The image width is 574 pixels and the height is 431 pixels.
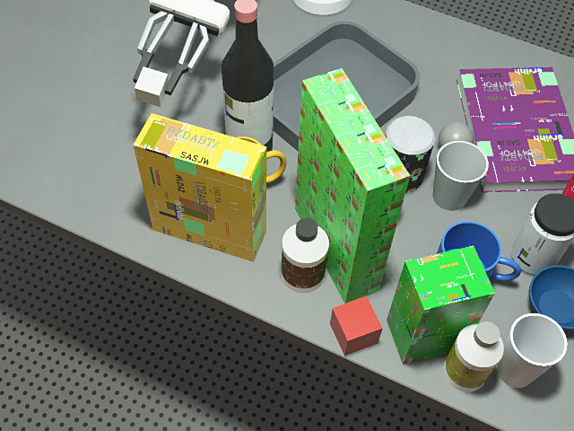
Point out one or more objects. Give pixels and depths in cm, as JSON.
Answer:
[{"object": "bottle", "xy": [248, 81], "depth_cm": 109.0}, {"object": "cube", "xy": [355, 325], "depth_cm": 104.5}]

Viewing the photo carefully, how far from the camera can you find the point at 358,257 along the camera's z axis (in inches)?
39.58

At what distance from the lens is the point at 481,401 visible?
41.14 inches

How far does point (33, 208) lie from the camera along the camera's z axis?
1.195 m

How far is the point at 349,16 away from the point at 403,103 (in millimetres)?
242

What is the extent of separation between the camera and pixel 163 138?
1005 millimetres

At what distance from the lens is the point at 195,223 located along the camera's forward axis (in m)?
1.115

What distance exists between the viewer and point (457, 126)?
1231 mm

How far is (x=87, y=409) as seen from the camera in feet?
5.377

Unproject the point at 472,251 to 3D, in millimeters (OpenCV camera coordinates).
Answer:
(233, 46, 968)

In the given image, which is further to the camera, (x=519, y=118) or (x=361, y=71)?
(x=361, y=71)

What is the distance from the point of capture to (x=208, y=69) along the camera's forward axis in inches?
53.53

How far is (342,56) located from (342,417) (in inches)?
30.02

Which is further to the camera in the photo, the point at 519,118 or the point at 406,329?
the point at 519,118

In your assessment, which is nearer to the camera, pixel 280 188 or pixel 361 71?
pixel 280 188

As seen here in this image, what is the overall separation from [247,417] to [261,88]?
2.660 ft

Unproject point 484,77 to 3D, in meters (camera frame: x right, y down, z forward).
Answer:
(0.342, -0.238, 1.328)

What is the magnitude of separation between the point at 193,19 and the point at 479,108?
1.626 feet
